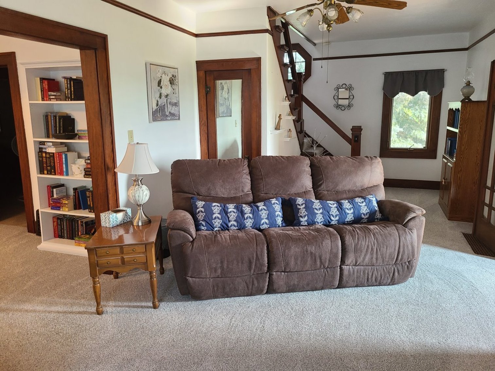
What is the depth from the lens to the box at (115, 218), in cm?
326.1
